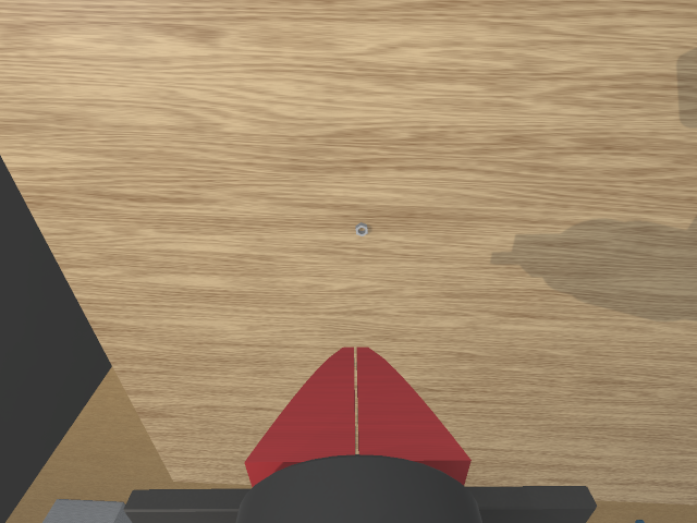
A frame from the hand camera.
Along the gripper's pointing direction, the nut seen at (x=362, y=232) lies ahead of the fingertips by 0.16 meters.
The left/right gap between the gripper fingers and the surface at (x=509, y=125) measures 0.11 meters to the right.
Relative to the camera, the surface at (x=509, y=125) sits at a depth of 0.26 meters.
